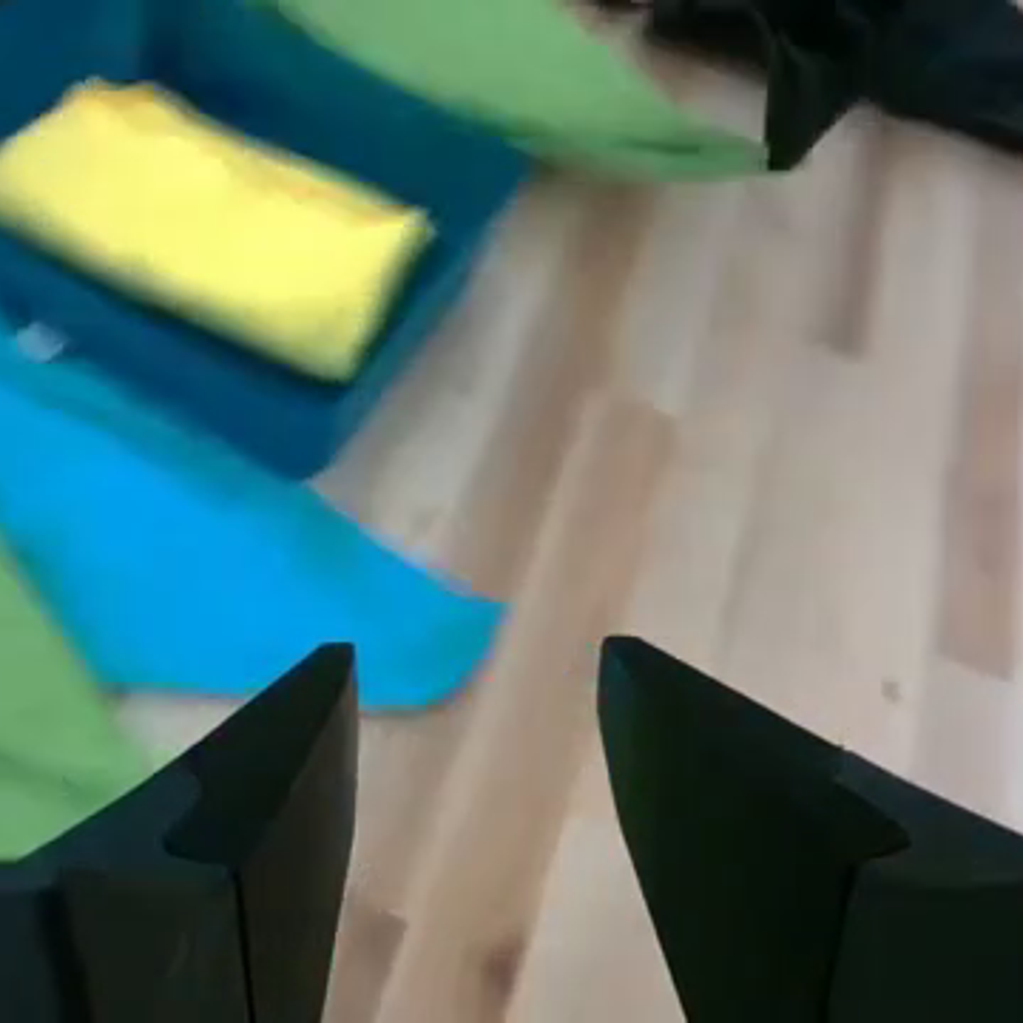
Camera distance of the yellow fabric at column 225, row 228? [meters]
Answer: 0.432m.
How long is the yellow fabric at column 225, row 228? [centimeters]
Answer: Estimated 19.9cm.
